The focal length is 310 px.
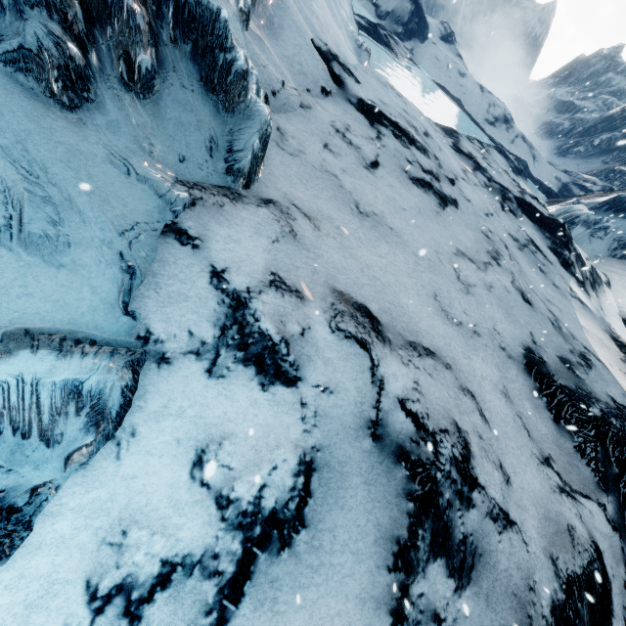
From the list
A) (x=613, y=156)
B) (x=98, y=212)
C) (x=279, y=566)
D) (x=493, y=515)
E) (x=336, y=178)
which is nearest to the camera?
(x=279, y=566)

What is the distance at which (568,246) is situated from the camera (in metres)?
15.2

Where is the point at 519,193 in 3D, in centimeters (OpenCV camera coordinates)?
(1061, -614, 1605)

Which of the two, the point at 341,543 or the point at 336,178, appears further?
the point at 336,178

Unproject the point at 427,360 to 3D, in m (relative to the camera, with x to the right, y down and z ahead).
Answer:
(1.80, 0.74, 4.90)

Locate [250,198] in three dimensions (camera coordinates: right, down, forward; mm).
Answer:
(-912, -1687, 4594)

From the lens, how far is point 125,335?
8.94ft

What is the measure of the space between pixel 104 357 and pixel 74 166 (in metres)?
1.80

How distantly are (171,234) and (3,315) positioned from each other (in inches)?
64.7

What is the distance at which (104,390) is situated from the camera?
2176mm

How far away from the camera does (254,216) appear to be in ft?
14.3

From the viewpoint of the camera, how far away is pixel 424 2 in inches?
2518

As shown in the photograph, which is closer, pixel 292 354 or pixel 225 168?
pixel 292 354

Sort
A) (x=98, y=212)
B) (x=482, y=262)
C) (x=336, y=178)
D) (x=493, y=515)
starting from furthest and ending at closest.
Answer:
(x=482, y=262) > (x=336, y=178) > (x=493, y=515) > (x=98, y=212)

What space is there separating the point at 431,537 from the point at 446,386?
207 centimetres

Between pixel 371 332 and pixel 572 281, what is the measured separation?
47.1ft

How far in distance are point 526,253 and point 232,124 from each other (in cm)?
1299

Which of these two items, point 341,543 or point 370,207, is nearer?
point 341,543

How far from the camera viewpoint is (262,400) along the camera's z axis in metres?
3.03

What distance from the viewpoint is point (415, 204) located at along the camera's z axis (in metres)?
8.59

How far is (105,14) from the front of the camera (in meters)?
3.00

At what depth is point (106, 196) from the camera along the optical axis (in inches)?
116

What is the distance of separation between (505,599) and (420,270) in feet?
17.1
